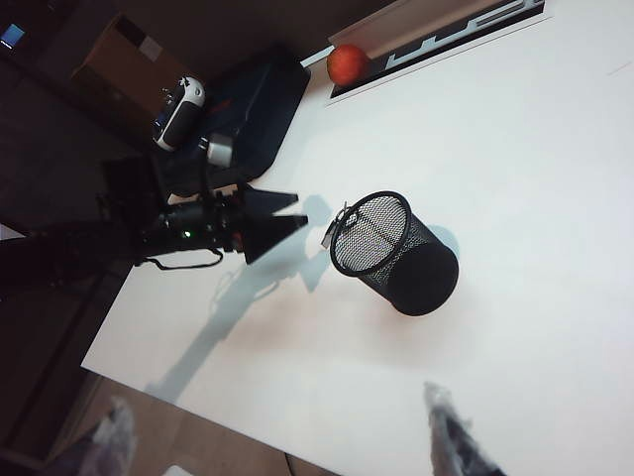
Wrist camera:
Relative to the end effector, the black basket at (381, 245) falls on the right.
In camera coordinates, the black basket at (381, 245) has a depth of 460 millimetres.
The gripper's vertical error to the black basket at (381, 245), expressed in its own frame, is 166 millimetres down.
